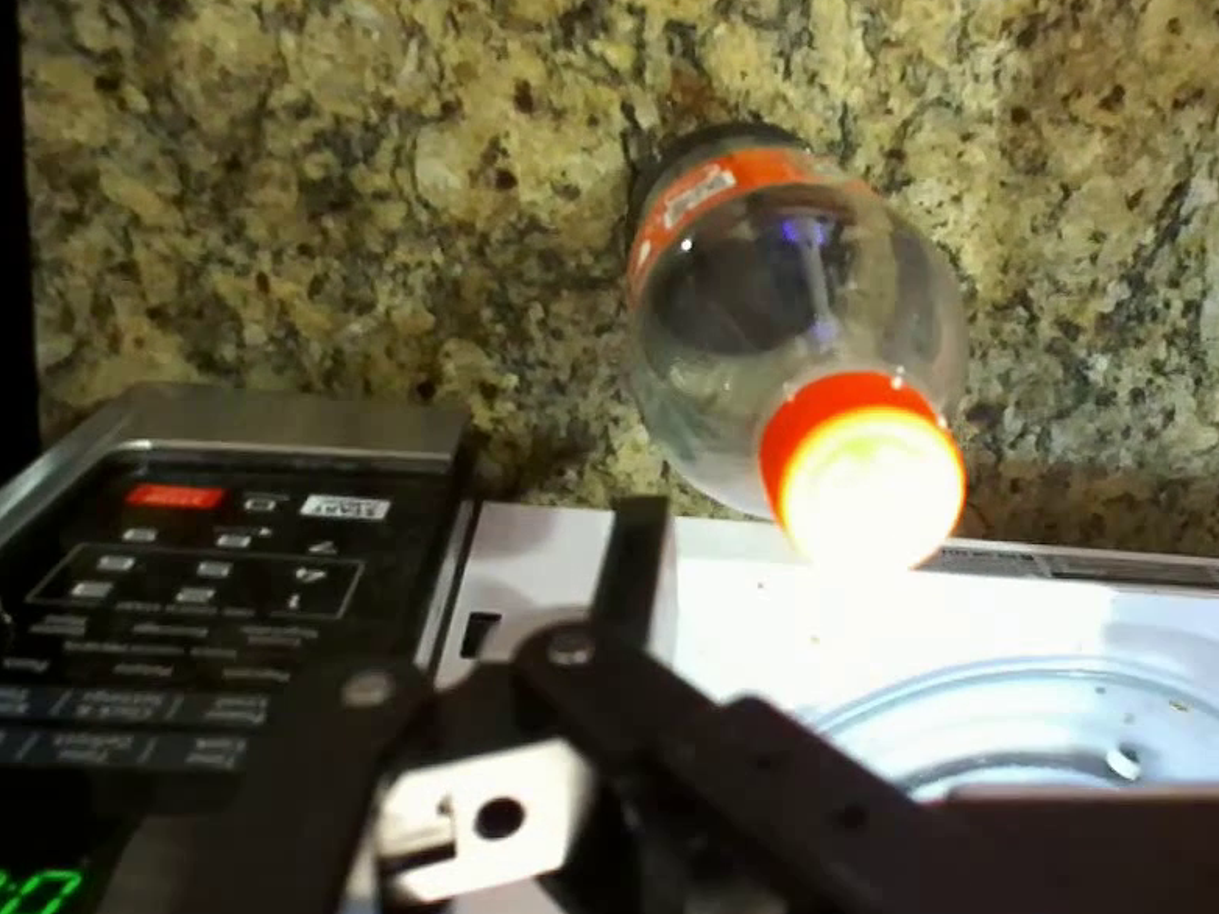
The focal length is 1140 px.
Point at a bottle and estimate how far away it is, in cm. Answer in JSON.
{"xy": [795, 287], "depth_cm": 21.3}
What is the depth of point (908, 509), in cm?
17.2
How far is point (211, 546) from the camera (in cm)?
25.9
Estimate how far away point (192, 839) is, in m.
0.174
